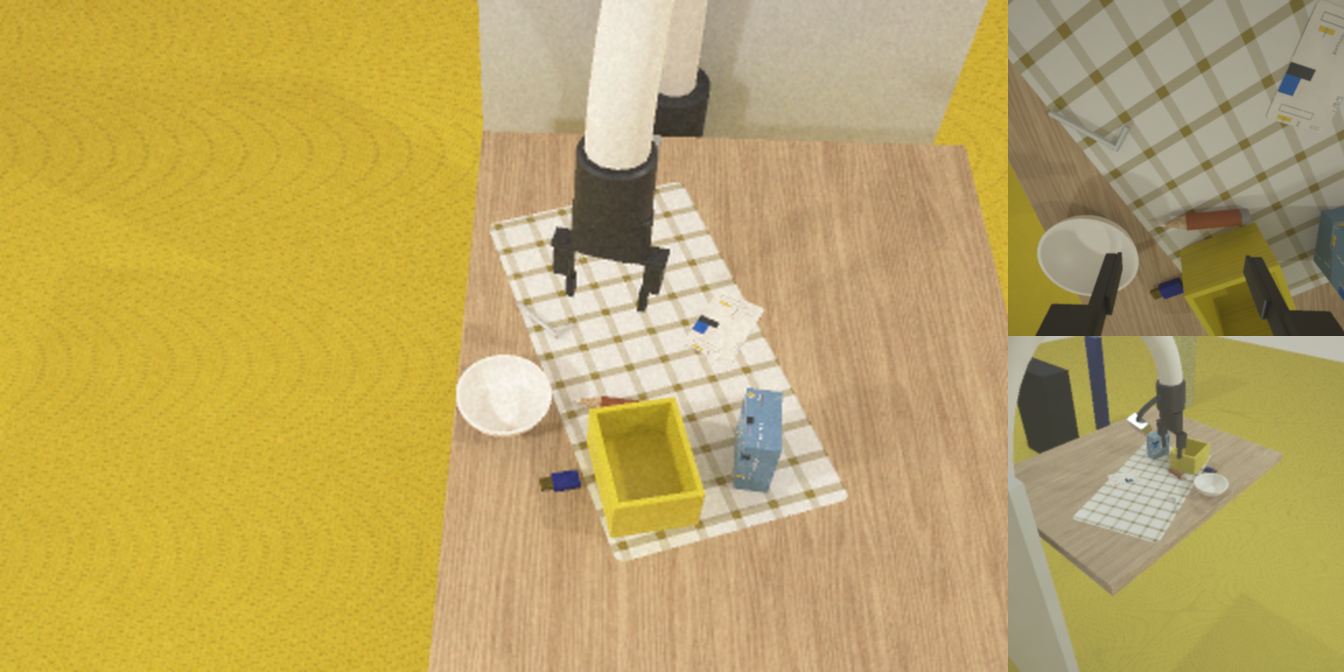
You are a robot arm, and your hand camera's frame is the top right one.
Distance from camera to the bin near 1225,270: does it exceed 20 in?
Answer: no
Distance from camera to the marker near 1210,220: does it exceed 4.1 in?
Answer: yes
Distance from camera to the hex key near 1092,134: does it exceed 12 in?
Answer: no
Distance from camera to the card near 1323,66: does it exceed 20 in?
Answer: no
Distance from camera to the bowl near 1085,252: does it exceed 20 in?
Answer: no
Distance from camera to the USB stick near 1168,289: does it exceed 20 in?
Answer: no
